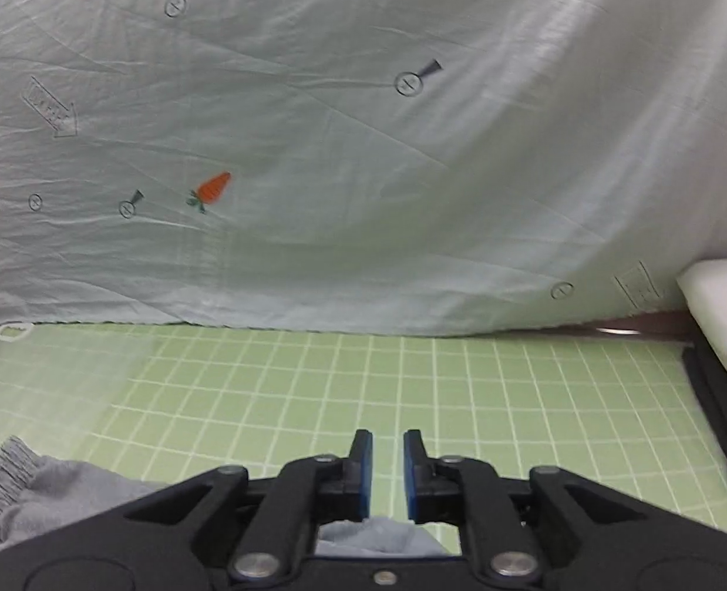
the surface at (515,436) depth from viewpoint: 38 cm
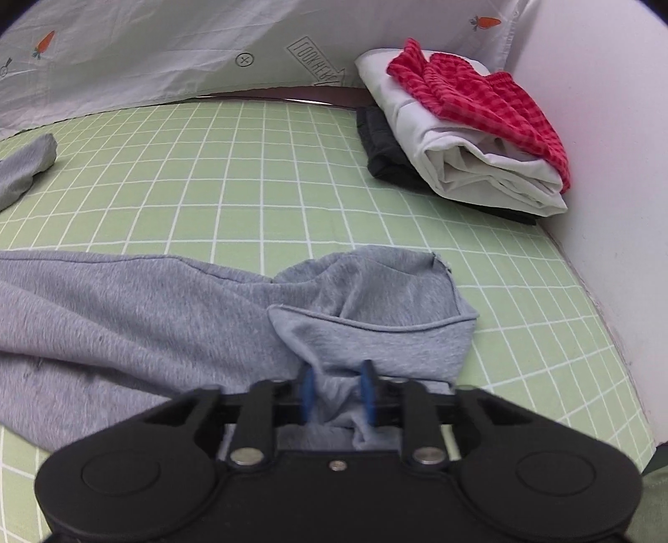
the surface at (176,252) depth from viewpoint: 21 cm
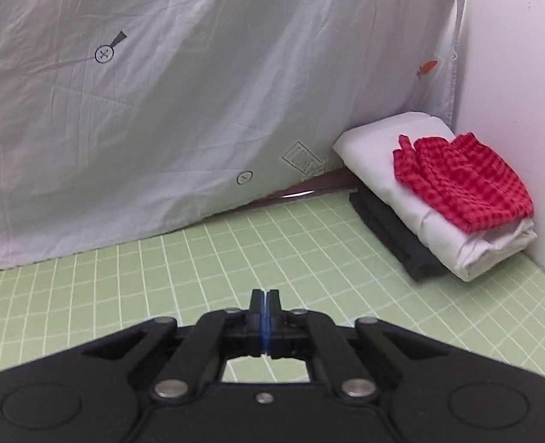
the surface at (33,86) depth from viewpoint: 33 cm
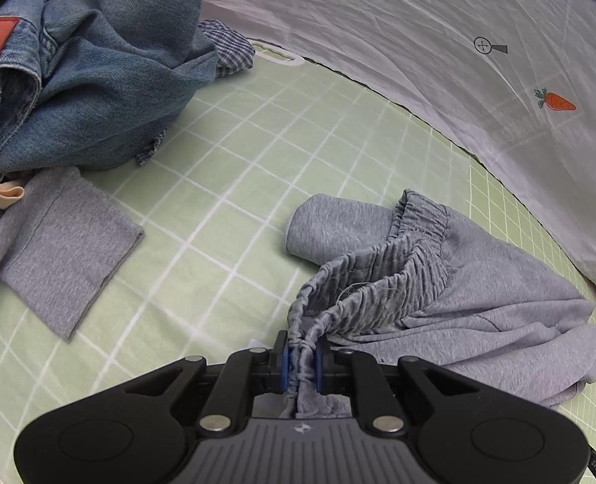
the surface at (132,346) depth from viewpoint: 15 cm
